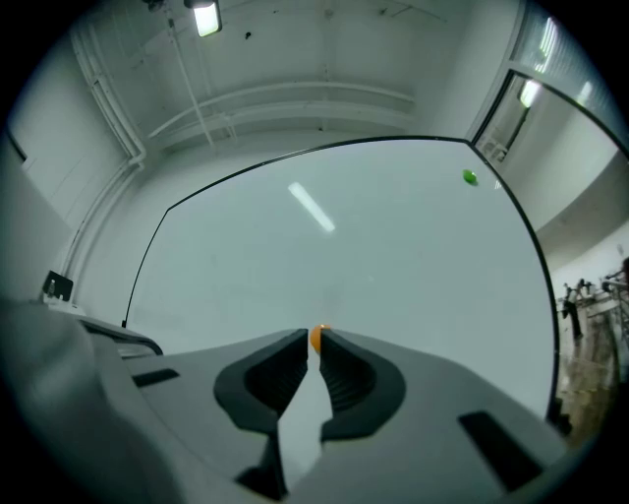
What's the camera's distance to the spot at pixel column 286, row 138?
~151.1 centimetres

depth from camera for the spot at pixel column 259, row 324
~17.6 centimetres

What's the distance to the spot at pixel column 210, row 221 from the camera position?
~32.5 centimetres

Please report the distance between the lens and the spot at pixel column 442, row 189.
~18.9 centimetres

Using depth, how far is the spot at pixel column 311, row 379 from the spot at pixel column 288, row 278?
~12.5 centimetres

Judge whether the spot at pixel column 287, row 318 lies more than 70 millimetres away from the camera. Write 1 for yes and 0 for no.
1

